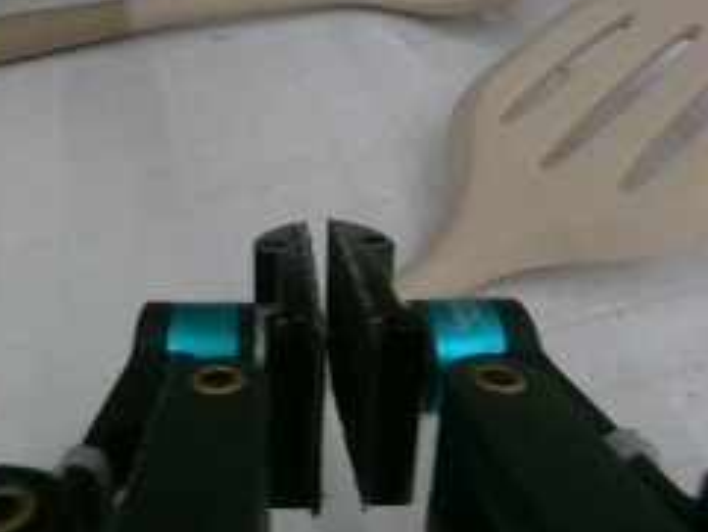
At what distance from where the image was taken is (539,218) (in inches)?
6.83

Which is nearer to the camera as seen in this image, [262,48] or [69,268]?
[69,268]

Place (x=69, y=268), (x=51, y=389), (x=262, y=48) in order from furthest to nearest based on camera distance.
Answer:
(x=262, y=48) → (x=69, y=268) → (x=51, y=389)

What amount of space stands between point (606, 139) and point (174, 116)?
14.7cm

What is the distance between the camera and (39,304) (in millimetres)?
180

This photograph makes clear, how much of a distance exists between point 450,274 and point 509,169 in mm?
35

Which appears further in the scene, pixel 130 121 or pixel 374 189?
pixel 130 121

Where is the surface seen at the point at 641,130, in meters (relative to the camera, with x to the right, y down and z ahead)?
(0.073, -0.035, 0.177)

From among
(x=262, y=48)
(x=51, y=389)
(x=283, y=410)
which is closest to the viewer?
(x=283, y=410)

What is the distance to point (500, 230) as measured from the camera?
17.5 cm

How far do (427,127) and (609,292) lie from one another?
83 millimetres

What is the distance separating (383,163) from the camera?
21.6 centimetres

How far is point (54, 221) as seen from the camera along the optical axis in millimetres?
202

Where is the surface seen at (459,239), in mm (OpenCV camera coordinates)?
(27, -7, 177)

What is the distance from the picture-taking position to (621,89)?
0.190 m

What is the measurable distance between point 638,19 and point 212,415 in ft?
0.613

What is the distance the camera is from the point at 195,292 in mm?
182

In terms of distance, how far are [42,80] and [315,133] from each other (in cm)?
12.7

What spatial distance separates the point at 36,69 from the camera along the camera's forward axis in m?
0.262

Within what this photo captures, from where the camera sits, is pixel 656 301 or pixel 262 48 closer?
pixel 656 301

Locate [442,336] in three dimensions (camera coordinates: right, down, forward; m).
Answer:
(0.010, 0.008, 0.077)

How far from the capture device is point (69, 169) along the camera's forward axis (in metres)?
0.219

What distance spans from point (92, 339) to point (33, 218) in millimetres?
59
